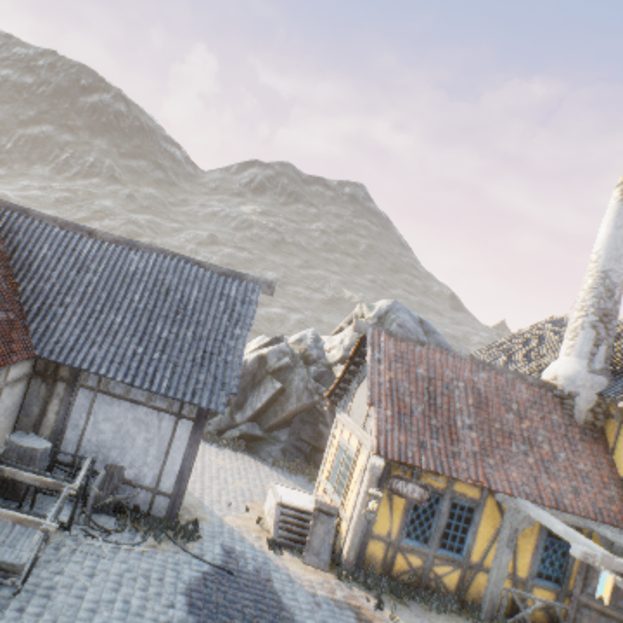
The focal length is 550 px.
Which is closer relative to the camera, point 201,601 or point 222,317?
point 201,601

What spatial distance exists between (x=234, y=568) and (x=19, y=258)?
859 centimetres

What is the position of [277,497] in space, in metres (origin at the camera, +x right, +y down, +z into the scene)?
(-1.01, 4.84, 15.03)

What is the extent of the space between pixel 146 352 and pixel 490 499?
898 centimetres

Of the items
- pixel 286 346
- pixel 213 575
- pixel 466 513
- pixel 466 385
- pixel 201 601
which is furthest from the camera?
pixel 286 346

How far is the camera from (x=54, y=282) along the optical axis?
1246 cm

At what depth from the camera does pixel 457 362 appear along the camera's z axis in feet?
53.3

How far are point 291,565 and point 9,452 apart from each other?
675cm

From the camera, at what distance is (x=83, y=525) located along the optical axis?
11289 mm

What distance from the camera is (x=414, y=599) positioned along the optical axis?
13.9 m

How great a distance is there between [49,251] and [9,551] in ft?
22.5

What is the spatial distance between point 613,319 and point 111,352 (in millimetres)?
13675

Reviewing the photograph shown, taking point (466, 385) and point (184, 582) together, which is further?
point (466, 385)

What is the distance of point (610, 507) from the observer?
14.9 metres

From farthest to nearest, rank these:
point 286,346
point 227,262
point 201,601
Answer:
1. point 227,262
2. point 286,346
3. point 201,601

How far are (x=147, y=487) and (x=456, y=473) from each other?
717 cm

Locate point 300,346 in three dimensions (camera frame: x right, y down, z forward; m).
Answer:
(-0.66, 1.48, 24.49)

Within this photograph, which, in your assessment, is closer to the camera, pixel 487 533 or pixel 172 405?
pixel 172 405

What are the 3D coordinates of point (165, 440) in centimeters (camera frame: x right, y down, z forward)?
(-344, 296, 1271)

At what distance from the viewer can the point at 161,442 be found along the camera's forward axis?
12.7 meters

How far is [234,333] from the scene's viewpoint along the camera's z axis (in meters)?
13.4

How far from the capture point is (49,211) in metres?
69.4

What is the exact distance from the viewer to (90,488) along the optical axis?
1242 cm
